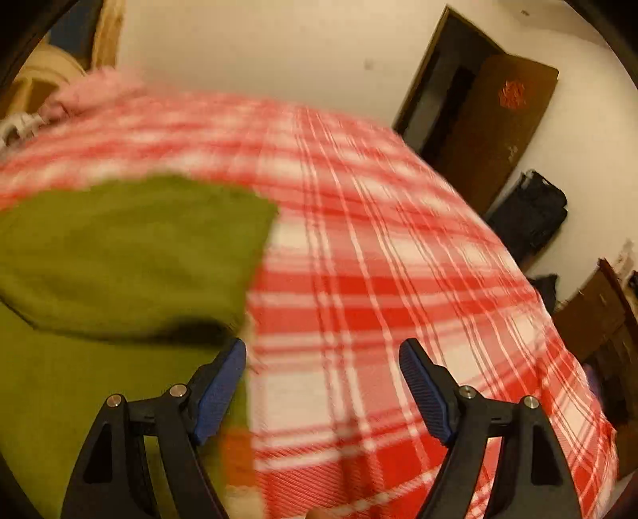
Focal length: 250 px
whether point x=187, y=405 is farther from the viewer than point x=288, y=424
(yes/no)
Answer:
No.
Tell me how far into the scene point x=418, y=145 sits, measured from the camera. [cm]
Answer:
344.3 centimetres.
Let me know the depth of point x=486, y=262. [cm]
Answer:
38.1 centimetres.
